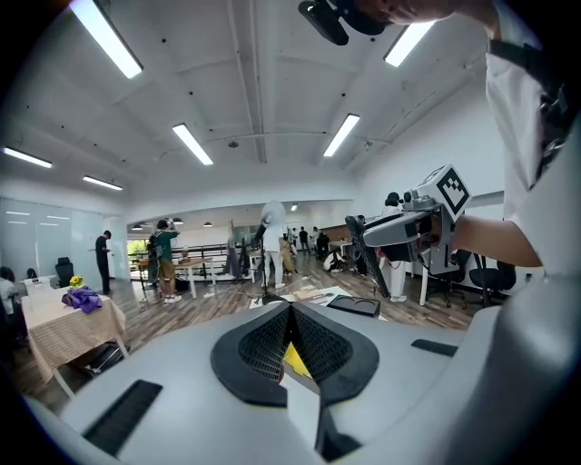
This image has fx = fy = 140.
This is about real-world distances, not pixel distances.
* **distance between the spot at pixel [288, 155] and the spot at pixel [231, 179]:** 176 centimeters
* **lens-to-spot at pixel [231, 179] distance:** 358 centimeters
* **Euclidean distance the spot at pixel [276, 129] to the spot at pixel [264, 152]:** 73 centimeters
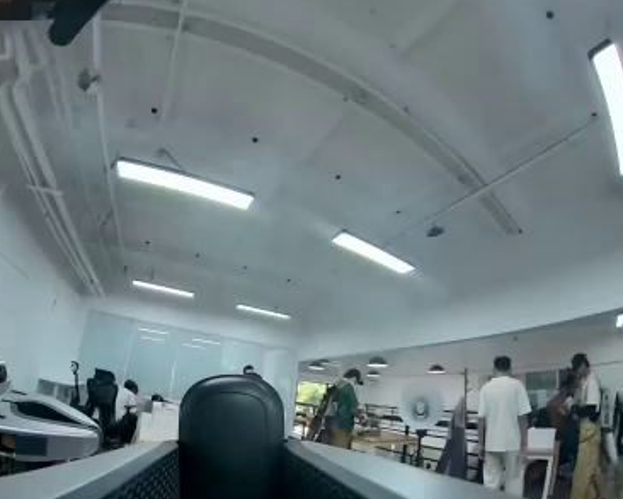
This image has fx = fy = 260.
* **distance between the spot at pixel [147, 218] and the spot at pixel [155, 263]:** 170 centimeters
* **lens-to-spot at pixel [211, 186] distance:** 214 centimeters
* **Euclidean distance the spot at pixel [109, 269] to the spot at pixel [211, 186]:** 455 centimeters
